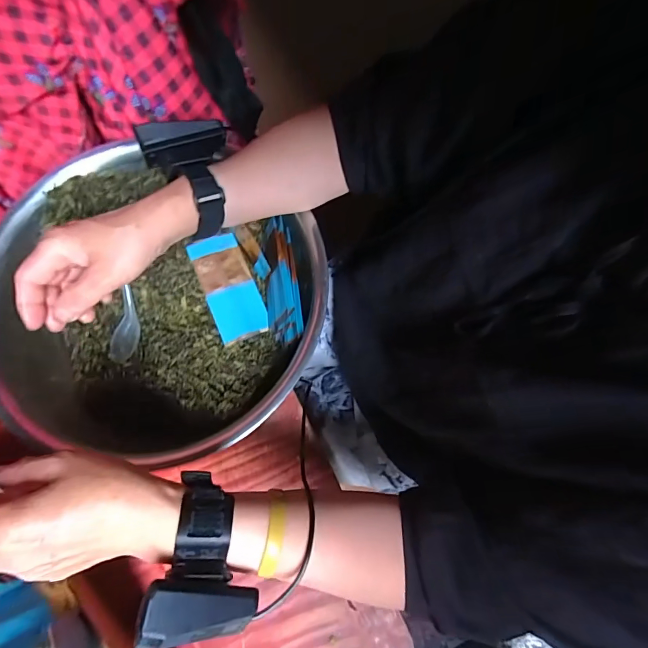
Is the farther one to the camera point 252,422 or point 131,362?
point 131,362

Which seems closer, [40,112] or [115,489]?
[115,489]

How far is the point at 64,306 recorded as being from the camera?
31.9 centimetres

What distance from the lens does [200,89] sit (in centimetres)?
41.8

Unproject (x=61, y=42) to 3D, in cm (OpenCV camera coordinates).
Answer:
(-27.1, -29.0, 40.4)

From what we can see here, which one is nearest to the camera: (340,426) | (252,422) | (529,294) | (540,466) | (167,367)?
(540,466)

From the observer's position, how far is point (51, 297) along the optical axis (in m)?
0.33

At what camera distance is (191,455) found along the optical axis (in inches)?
13.41

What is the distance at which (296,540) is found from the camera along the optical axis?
285mm

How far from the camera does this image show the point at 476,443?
0.29 m

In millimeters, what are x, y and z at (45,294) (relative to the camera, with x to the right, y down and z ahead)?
(-226, -24, 319)

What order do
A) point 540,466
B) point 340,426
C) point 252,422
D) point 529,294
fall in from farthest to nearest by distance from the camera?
point 340,426
point 252,422
point 529,294
point 540,466

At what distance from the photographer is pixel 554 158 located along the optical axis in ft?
0.75

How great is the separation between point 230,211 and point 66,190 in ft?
0.61

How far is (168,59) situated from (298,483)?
445mm

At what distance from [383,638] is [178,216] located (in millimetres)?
439

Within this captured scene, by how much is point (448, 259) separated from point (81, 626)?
16.88 inches

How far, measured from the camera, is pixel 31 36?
0.39m

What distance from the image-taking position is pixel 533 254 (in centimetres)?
25.7

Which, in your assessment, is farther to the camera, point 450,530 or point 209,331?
point 209,331

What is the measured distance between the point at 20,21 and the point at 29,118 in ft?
0.30

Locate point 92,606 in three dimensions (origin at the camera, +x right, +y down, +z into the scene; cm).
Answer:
(-20.3, 24.8, 34.5)

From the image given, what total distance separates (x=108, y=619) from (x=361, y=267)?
0.42 m
